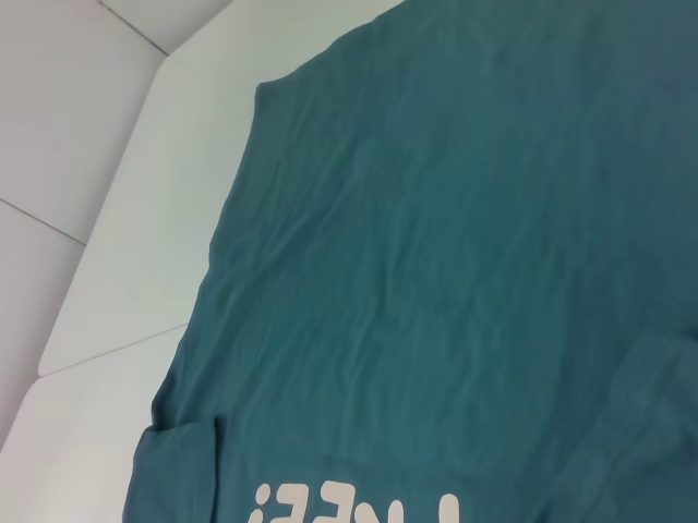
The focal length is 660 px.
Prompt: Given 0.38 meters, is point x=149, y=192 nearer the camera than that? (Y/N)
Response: N

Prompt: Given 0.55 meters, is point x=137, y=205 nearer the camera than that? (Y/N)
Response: N

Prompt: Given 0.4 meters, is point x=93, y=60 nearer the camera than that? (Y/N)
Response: N

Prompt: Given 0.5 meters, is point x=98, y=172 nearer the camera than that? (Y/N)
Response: N

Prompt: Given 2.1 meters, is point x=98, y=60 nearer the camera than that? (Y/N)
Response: Y

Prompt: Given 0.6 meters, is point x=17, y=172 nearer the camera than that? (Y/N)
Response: N

